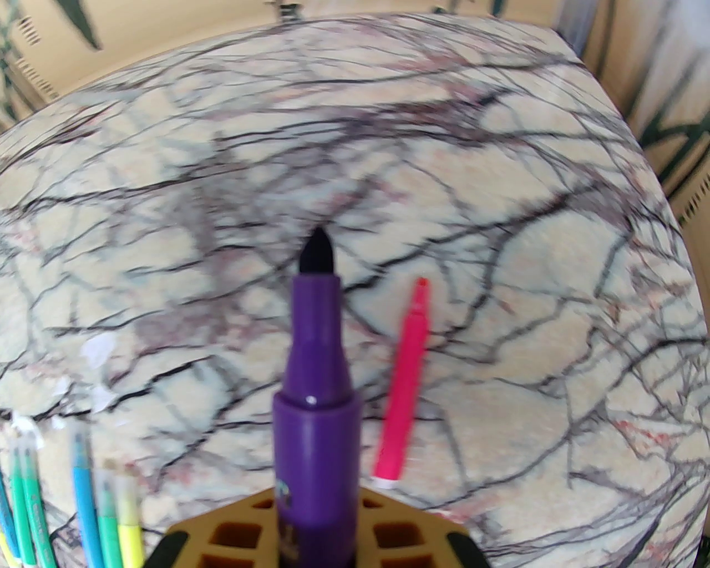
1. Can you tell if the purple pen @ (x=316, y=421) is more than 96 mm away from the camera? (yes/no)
no
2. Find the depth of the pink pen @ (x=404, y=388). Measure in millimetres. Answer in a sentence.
From the lens, the pink pen @ (x=404, y=388) is about 191 mm away.
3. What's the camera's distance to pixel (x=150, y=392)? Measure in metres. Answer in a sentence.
Pixel (x=150, y=392) has a depth from the camera of 0.220 m.
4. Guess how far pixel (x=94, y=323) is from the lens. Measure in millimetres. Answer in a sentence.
The range from the camera to pixel (x=94, y=323) is 243 mm.
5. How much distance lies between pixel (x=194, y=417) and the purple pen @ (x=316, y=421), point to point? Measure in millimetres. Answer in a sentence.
The distance separating pixel (x=194, y=417) and the purple pen @ (x=316, y=421) is roughly 189 mm.
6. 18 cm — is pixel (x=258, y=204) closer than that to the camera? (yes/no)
no
